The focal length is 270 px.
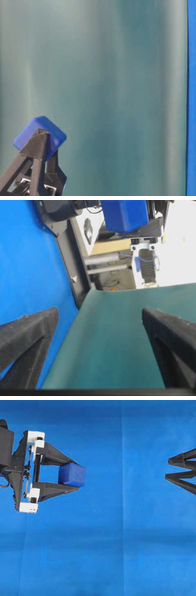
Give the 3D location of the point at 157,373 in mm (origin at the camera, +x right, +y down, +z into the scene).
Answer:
(136, 174, 604)

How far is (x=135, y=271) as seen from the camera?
8.653 ft

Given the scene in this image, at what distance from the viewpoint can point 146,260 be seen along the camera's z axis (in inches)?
110.05

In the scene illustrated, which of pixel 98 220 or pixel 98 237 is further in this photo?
pixel 98 237

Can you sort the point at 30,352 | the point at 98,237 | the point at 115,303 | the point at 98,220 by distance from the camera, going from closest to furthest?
the point at 30,352
the point at 115,303
the point at 98,220
the point at 98,237

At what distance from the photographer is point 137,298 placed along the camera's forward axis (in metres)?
0.928

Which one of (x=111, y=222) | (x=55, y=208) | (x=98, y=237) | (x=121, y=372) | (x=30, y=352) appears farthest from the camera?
(x=98, y=237)

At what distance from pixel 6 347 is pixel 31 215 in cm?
62.8

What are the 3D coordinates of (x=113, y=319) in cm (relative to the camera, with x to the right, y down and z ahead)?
(4.8, 6.7, 83.9)

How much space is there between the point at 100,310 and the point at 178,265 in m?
2.391

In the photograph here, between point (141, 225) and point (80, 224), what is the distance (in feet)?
2.925

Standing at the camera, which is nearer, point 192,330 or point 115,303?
point 192,330

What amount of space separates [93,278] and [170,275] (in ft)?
3.018

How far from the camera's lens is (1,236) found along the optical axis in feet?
1.782

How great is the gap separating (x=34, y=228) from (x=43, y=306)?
19.8cm

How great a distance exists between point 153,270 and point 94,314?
2110mm

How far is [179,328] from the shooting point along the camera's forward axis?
11.3cm

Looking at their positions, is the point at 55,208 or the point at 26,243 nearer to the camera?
the point at 26,243

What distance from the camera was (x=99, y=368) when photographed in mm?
650

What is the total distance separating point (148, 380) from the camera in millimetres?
592

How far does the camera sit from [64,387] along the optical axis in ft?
2.007

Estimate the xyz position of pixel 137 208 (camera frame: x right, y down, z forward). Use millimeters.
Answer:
(44, -99, 295)

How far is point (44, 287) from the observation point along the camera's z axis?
2.273 feet
